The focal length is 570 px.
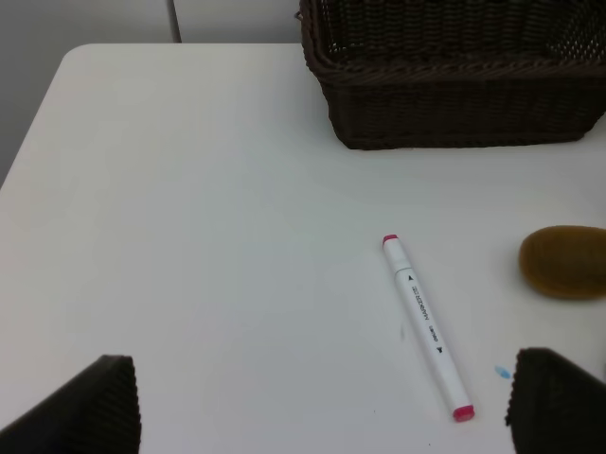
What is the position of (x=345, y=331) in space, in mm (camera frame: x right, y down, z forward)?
(31, 78, 418)

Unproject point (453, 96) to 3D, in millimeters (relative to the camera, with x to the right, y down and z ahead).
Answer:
(128, -109, 492)

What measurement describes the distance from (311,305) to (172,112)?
0.278 m

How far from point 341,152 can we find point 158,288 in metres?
0.218

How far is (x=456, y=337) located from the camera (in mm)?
414

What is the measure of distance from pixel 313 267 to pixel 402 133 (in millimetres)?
165

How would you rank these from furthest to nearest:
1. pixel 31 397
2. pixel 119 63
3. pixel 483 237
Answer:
pixel 119 63 → pixel 483 237 → pixel 31 397

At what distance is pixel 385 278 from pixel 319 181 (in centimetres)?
12.3

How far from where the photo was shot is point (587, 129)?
1.779 ft

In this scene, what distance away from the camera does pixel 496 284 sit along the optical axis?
446 millimetres

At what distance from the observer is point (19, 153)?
0.552 metres

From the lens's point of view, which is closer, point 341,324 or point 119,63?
point 341,324

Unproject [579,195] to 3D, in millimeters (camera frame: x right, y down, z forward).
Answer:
(244, -25, 513)

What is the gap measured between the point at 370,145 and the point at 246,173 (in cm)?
12.1

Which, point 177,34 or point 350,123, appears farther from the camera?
point 177,34

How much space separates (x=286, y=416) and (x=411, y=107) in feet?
0.921

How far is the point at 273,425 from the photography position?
14.64 inches

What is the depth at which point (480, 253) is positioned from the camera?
18.35 inches

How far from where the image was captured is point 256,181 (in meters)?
0.526

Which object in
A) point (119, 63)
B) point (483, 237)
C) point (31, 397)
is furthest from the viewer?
point (119, 63)

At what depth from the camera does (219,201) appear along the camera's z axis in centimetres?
50.9

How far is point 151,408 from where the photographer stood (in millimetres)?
380

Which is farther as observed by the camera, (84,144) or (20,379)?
(84,144)
